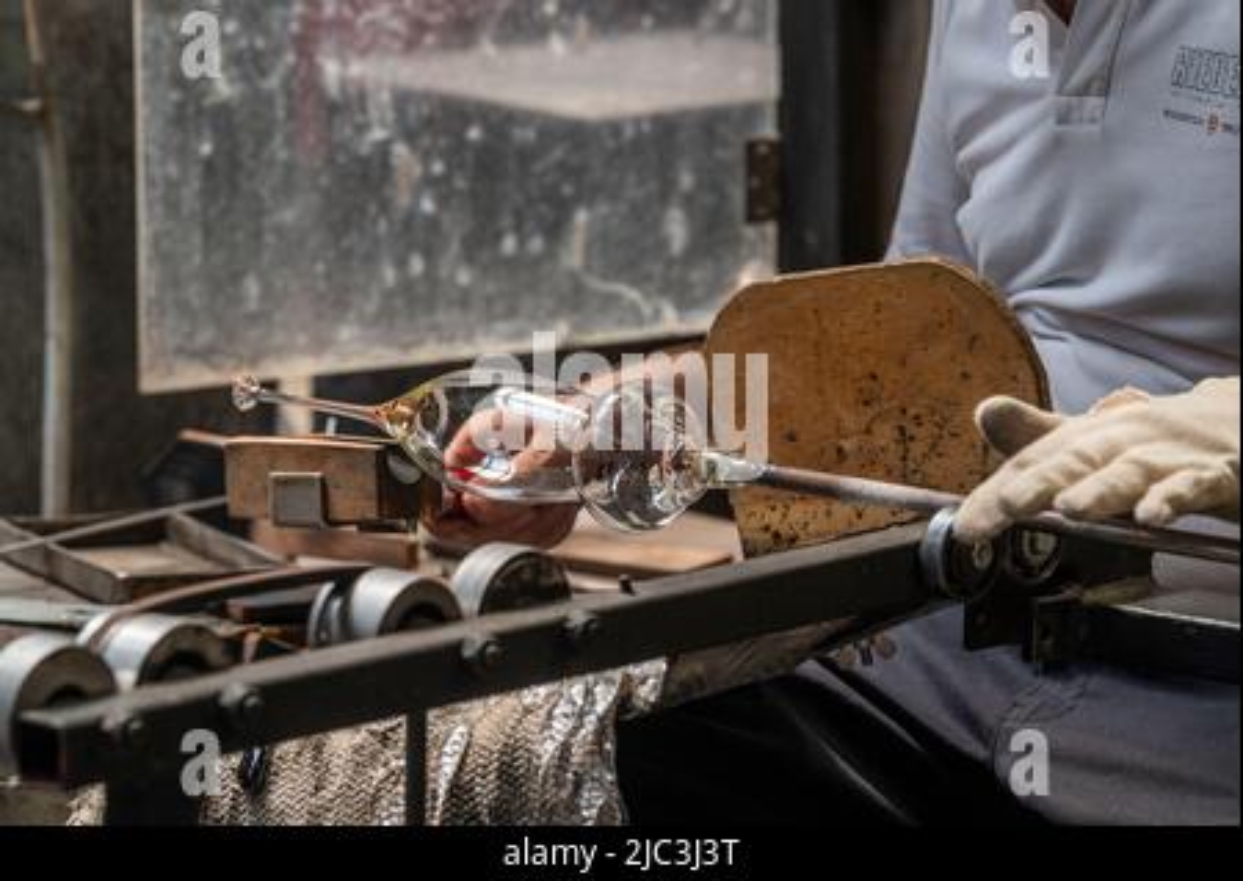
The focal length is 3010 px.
Based on the photo, the length of the metal roller at 158,650 is estimated at 0.2 feet.
The longest visible dimension of the metal bracket at 763,180 is 0.2 feet.
